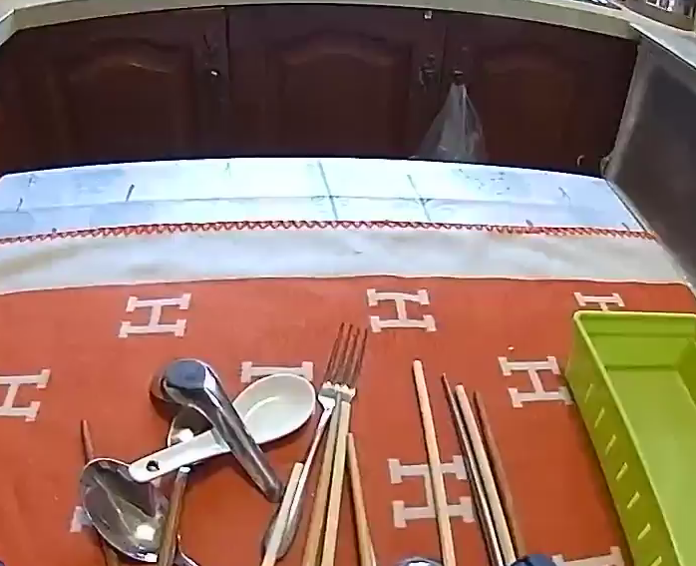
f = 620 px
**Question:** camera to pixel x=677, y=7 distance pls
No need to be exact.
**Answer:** 1.04 meters

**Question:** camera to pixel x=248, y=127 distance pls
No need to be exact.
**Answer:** 1.04 meters

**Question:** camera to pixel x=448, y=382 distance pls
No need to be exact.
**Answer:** 0.39 meters

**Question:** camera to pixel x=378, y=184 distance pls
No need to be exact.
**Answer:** 0.59 meters

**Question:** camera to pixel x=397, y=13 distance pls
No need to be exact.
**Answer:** 0.96 meters

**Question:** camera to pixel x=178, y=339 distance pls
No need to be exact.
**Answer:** 0.40 meters

